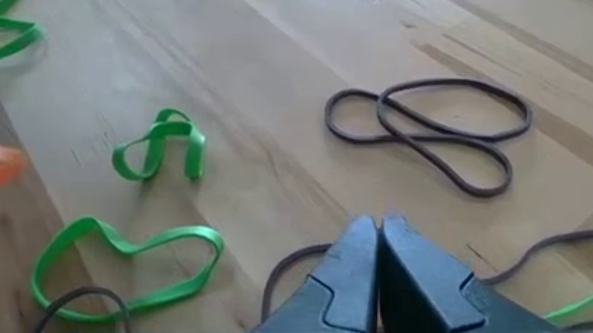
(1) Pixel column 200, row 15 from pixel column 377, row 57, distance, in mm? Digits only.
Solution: 106
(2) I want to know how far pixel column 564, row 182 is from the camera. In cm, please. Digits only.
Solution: 18.0
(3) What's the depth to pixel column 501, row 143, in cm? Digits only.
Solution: 19.5
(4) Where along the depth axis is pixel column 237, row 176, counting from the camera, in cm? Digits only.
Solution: 19.9
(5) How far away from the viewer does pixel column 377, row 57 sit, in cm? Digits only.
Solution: 23.5
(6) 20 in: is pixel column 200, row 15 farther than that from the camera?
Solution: Nope.
